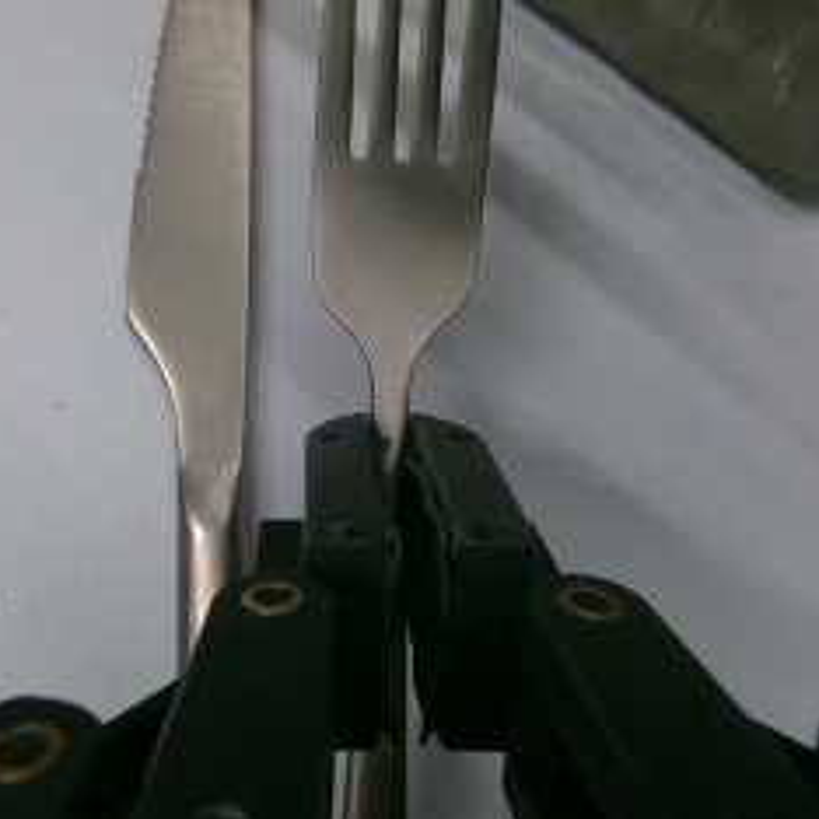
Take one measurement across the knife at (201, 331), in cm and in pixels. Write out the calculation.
Real span ≈ 1.9 cm
Opposite edges: (133, 330), (245, 333)
Span in the image = √((245 − 133)² + (333 − 330)²) = 112 px
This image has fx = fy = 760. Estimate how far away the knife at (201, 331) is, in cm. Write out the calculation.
Depth = focal length × real span ÷ span in the image = 760 × 1.9 ÷ 112 = 12.9 cm
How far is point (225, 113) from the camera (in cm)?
13.2
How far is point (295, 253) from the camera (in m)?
0.130
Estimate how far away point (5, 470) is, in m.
0.129
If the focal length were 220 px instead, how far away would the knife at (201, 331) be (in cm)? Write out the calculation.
Depth = focal length × real span ÷ span in the image = 220 × 1.9 ÷ 112 = 3.7 cm
